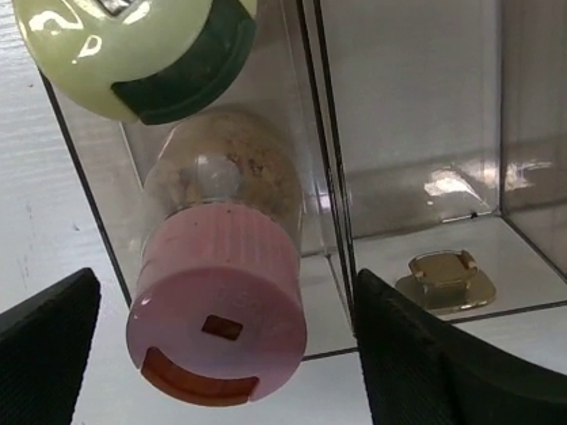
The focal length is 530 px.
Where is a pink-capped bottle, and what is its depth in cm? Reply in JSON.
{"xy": [214, 326], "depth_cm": 13.4}
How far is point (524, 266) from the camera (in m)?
0.215
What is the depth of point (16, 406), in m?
0.098
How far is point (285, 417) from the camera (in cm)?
29.7
